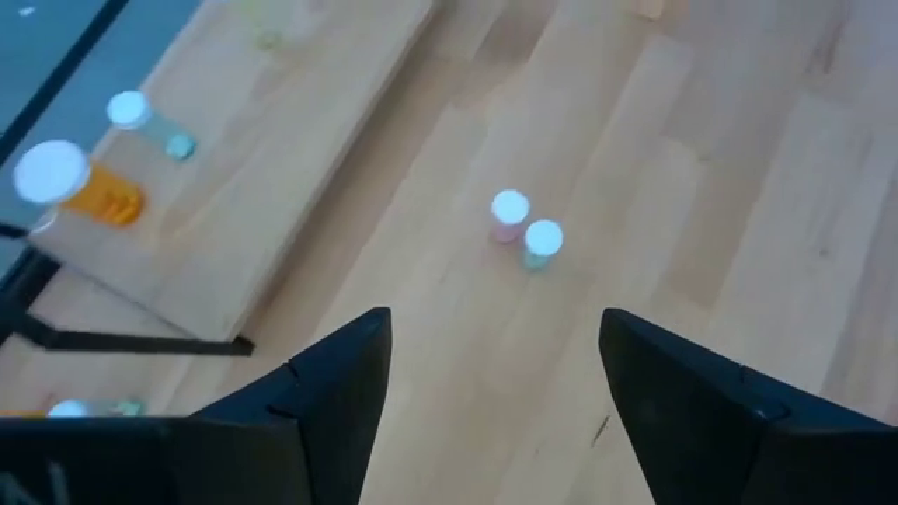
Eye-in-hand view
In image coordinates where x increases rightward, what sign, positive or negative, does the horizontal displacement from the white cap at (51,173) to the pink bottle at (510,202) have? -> positive
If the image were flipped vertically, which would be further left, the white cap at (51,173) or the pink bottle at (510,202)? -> the white cap
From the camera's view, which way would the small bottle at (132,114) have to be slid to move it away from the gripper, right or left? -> left
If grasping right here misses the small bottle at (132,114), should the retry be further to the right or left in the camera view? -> left
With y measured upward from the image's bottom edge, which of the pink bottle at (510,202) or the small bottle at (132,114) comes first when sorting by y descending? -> the small bottle
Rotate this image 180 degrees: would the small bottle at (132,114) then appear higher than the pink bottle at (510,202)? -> no
